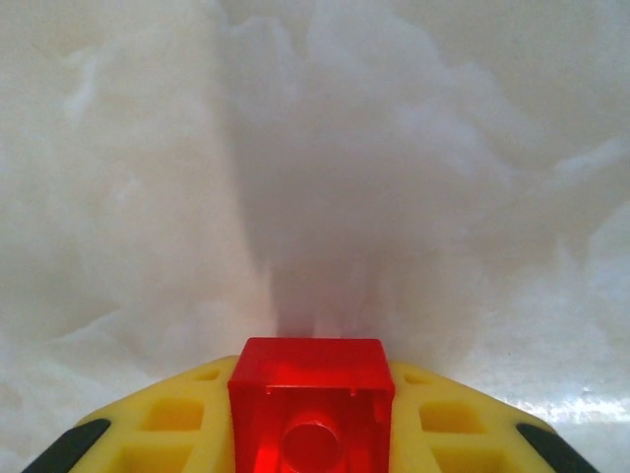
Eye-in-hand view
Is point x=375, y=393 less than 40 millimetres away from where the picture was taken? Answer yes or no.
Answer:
no
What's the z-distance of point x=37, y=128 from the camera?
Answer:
98 millimetres
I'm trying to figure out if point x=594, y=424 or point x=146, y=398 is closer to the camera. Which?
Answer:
point x=146, y=398
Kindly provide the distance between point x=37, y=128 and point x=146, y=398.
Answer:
75 millimetres
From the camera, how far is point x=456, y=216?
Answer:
89 millimetres
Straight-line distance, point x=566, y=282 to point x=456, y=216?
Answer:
30 millimetres
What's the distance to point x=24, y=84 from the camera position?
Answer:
96 millimetres
